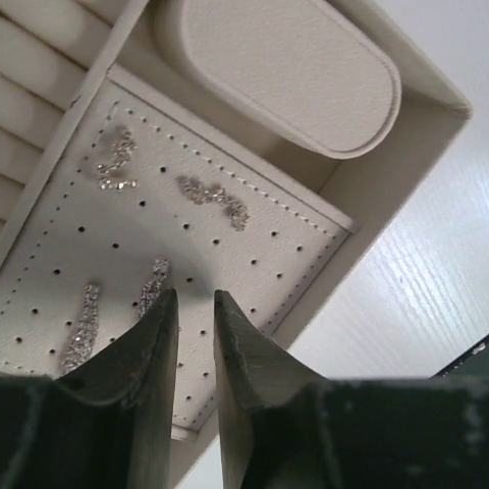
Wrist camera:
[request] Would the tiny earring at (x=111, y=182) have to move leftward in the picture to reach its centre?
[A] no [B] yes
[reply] [A]
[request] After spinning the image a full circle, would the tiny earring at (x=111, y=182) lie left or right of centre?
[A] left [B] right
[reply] [A]
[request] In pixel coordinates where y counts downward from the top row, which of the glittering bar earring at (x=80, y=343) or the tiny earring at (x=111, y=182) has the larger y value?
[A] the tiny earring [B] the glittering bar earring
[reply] [B]
